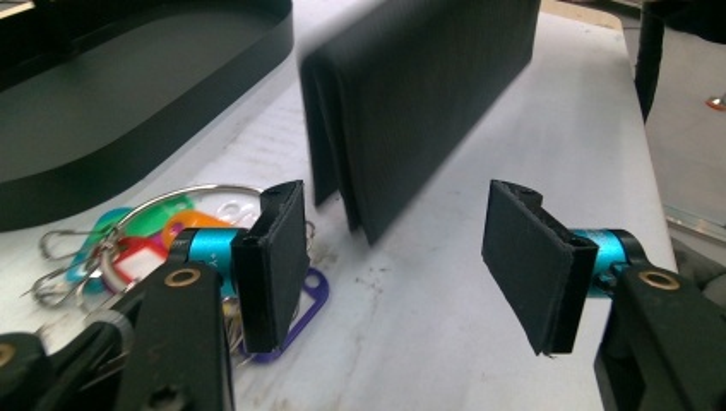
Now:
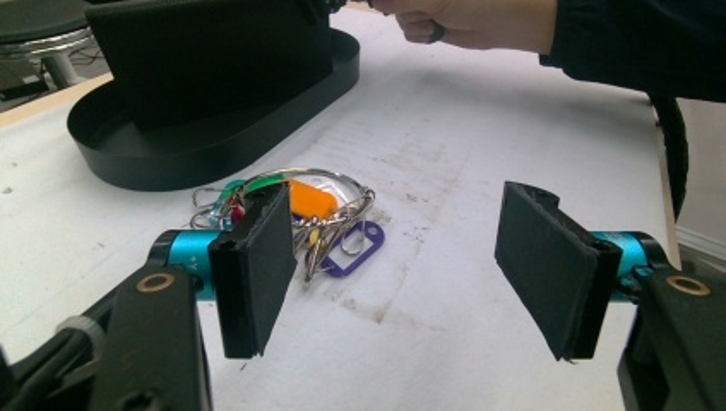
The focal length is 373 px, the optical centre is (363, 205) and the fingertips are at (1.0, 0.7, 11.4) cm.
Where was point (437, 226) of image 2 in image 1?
[399, 265]
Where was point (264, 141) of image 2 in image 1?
[168, 139]
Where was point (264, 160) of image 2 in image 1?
[162, 171]
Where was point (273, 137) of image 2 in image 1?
[180, 133]
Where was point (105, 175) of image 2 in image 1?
out of view
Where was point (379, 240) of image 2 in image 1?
[322, 295]
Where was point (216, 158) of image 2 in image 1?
[92, 170]
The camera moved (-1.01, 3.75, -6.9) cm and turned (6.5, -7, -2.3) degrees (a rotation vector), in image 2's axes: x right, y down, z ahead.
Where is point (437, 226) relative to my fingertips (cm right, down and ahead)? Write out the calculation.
Match in image 1: (399, 265)
Lens distortion: small
With the camera's turn undone = (399, 265) rotated by (-6.5, 7, 2.3) degrees = (444, 314)
Disparity in y = 314 - 226 = 88 px
Pixels from centre = 314 - 205 = 109 px
Depth = (focal length * move down - pixels from centre * move ahead) / disparity = (373 * 3.75 - 109 * (-6.9)) / 88 = (1398.75 - (-752.1)) / 88 = 2150.85 / 88 = 24.4 cm
Right of the camera = (x - centre x) * depth / focal length = (437 - 363) * 24.4 / 373 = 4.8 cm
Down from the camera = (y - centre y) * depth / focal length = (226 - 205) * 24.4 / 373 = 1.4 cm
From the fingertips = (right, down, depth) - fingertips = (4.8, 1.4, 24.4) - (1.0, 0.7, 11.4) = (3.8, 0.7, 13.0) cm
Is that point where the fingertips would close? no
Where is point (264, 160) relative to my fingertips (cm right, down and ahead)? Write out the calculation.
Match in image 1: (162, 171)
Lens distortion: small
With the camera's turn undone = (162, 171) rotated by (-6.5, 7, 2.3) degrees = (219, 207)
Disparity in y = 207 - 160 = 47 px
Pixels from centre = 207 - 205 = 2 px
Depth = (focal length * move down - pixels from centre * move ahead) / disparity = (373 * 3.75 - 2 * (-6.9)) / 47 = (1398.75 - (-13.8)) / 47 = 1412.55 / 47 = 30.1 cm
Right of the camera = (x - centre x) * depth / focal length = (264 - 363) * 30.1 / 373 = -8.0 cm
Down from the camera = (y - centre y) * depth / focal length = (160 - 205) * 30.1 / 373 = -3.6 cm
From the fingertips = (right, down, depth) - fingertips = (-8.0, -3.6, 30.1) - (1.0, 0.7, 11.4) = (-9.0, -4.3, 18.7) cm
Is that point where the fingertips would close? no
